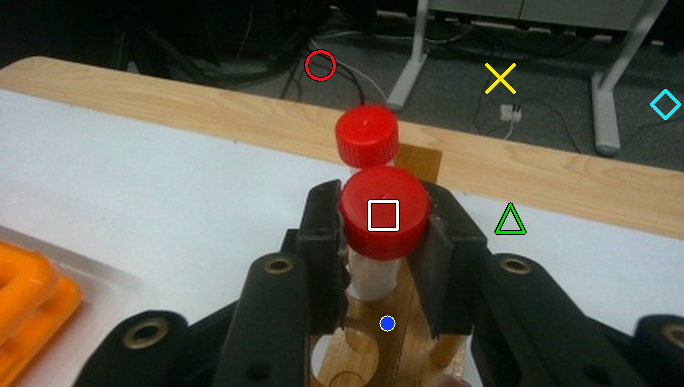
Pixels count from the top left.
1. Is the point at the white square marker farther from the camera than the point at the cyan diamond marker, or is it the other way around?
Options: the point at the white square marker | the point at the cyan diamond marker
the point at the cyan diamond marker
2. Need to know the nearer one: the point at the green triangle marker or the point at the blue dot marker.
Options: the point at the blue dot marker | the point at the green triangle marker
the point at the blue dot marker
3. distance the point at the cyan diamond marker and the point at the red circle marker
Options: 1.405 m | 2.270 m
1.405 m
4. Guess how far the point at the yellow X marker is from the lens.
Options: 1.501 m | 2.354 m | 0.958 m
1.501 m
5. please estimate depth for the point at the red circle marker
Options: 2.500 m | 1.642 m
1.642 m
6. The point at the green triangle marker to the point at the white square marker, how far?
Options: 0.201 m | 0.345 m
0.201 m
